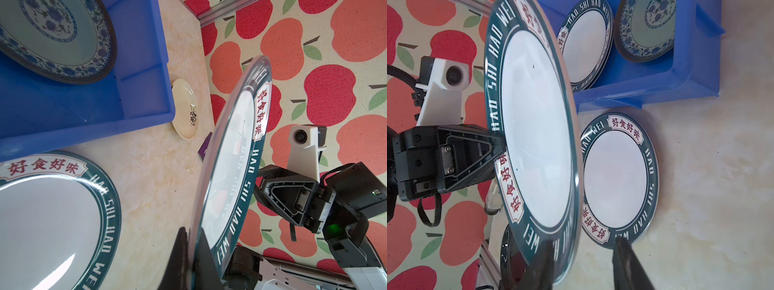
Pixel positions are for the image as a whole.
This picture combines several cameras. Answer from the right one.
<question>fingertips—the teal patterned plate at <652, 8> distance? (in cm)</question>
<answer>32.5 cm</answer>
